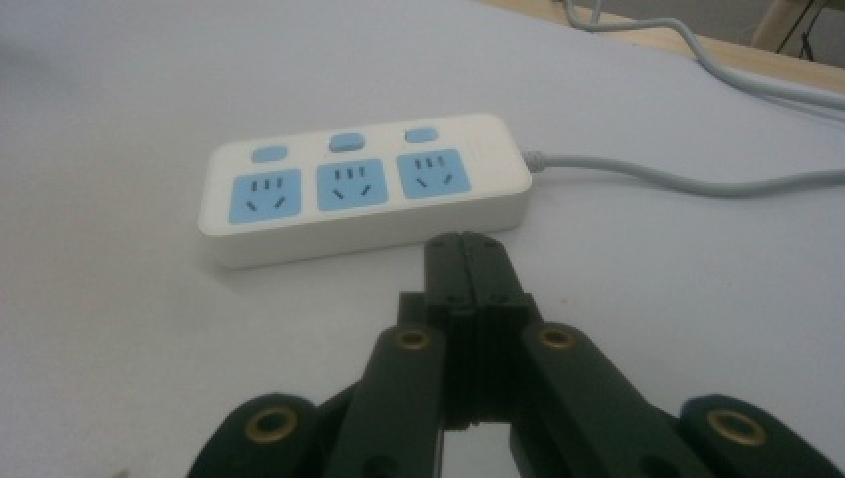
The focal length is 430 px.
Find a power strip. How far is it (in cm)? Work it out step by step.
Location: (363, 198)
Endpoints: (201, 209), (526, 168)
Span in pixels = √((526 − 201)² + (209 − 168)²) = 328 px
Real span ≈ 16.5 cm
Depth = focal length × real span ÷ span in pixels = 430 × 16.5 ÷ 328 = 21.6 cm
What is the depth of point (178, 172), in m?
0.272
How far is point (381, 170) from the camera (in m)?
0.227
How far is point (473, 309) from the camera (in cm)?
8.2
